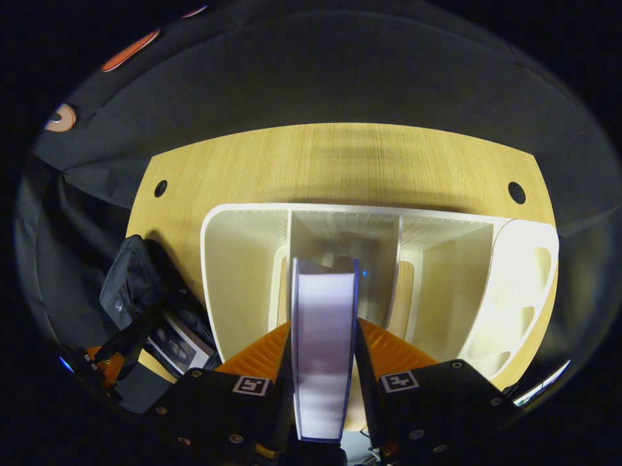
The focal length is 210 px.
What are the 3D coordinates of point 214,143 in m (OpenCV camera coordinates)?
(-0.236, -0.250, 0.427)

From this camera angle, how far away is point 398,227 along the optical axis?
142 millimetres

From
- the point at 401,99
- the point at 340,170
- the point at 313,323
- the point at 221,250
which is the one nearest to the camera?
the point at 313,323

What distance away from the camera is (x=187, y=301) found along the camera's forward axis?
1.095ft

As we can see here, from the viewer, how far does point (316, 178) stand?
351 millimetres

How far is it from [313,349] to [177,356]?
16.03 inches

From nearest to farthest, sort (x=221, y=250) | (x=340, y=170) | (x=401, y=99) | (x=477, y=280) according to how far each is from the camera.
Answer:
(x=477, y=280) < (x=221, y=250) < (x=401, y=99) < (x=340, y=170)

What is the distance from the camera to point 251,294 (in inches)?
10.34

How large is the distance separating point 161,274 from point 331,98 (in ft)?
1.583

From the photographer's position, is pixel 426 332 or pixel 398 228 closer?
pixel 398 228

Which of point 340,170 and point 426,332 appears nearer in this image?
point 426,332

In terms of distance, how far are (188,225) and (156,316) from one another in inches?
9.42

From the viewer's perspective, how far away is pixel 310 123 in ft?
1.230

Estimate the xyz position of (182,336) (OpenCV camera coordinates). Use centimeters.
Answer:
(-25.4, 22.5, 30.1)

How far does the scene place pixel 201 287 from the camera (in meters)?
0.362

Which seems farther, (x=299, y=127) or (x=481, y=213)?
(x=299, y=127)

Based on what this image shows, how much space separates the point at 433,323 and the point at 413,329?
0.057m

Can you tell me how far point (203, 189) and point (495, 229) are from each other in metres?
0.489

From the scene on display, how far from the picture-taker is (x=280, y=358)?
9.1 cm

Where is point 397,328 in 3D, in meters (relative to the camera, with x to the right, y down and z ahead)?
(0.132, 0.165, 0.269)

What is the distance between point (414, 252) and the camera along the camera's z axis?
29.0 cm

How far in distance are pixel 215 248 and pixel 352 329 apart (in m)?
0.151

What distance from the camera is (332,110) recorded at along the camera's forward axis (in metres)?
0.306
